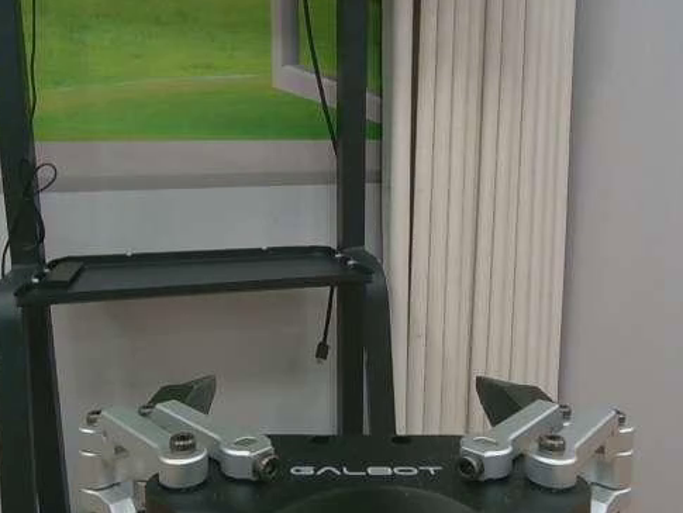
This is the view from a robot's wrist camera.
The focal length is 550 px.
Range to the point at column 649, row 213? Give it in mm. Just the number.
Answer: 944
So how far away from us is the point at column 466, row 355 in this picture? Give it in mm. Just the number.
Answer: 1060
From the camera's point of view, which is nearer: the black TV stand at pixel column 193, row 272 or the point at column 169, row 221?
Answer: black TV stand at pixel column 193, row 272
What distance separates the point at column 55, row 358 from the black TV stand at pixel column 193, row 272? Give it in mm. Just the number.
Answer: 295
